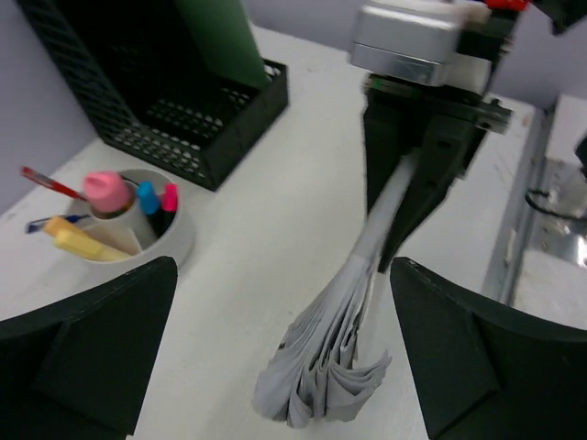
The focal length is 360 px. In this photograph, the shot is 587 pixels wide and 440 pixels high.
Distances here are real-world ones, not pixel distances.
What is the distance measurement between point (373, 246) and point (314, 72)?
25.48 inches

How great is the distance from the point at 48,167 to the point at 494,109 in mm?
672

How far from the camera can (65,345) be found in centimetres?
8.0

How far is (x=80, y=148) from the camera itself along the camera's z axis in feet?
2.11

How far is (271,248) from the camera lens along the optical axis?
1.717ft

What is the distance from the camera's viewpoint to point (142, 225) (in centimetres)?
44.2

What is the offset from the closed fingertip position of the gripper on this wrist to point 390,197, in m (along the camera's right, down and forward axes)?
(0.063, -0.033, 0.068)

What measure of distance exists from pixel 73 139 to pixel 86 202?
0.23 m

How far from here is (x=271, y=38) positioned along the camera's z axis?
2.772ft

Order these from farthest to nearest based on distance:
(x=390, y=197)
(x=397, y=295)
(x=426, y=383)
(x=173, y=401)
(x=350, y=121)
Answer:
(x=350, y=121)
(x=173, y=401)
(x=390, y=197)
(x=397, y=295)
(x=426, y=383)

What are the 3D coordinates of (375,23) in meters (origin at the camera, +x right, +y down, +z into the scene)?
(0.032, -0.080, 0.142)

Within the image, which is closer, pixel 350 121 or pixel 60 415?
pixel 60 415

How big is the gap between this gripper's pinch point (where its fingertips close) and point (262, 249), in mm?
376

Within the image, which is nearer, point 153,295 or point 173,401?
point 153,295

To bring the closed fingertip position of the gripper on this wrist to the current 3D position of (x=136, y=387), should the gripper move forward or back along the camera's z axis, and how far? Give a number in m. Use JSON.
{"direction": "back", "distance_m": 0.035}

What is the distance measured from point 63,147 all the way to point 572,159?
0.88 meters

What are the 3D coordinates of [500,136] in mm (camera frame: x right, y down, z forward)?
(374, -162, 650)

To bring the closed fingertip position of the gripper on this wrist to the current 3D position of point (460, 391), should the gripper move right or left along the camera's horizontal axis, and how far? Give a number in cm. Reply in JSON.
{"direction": "right", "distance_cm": 4.7}

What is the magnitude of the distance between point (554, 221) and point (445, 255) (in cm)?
18.1

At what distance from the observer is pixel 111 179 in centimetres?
39.8

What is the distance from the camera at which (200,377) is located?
1.393ft

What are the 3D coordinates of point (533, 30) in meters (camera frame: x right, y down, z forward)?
(0.429, -0.351, 0.641)

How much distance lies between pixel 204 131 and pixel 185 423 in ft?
1.56

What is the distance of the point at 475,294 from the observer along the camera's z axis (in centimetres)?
10.0

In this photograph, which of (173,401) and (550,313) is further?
(550,313)

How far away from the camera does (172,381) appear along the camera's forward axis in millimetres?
422

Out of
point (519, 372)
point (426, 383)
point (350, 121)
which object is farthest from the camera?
point (350, 121)
